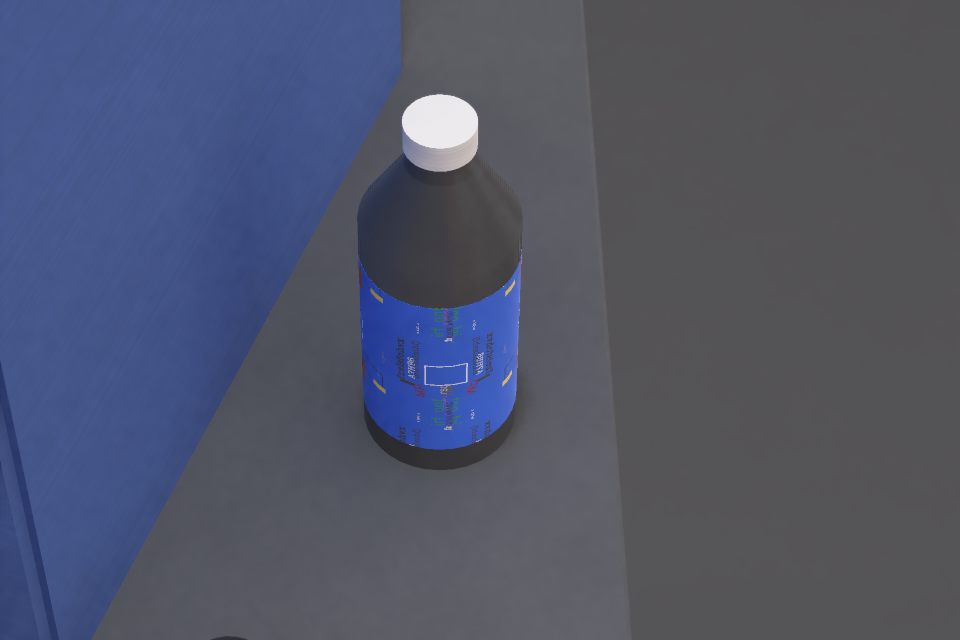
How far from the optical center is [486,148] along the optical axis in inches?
48.12

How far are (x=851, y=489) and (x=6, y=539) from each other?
1.258 m

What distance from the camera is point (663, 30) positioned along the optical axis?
245.8 cm

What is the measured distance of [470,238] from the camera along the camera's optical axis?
0.994 metres

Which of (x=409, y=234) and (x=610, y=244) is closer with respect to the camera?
(x=409, y=234)

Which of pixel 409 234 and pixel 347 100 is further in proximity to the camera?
pixel 347 100

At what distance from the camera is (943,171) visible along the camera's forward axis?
233.6cm

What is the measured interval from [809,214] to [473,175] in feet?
4.413

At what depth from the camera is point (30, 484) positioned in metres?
0.921

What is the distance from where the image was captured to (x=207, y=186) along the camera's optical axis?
1.021m

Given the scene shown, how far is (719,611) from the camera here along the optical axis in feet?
6.596

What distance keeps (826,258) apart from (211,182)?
1.310 metres

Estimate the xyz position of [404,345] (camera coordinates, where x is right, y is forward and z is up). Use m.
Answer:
(-0.031, 1.033, -0.011)

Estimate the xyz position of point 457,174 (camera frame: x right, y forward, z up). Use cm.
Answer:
(-0.9, 98.4, 5.8)

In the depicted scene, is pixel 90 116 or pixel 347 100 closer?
pixel 90 116

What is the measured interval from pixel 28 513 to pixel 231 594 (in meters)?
0.141

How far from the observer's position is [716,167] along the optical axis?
2.336 meters
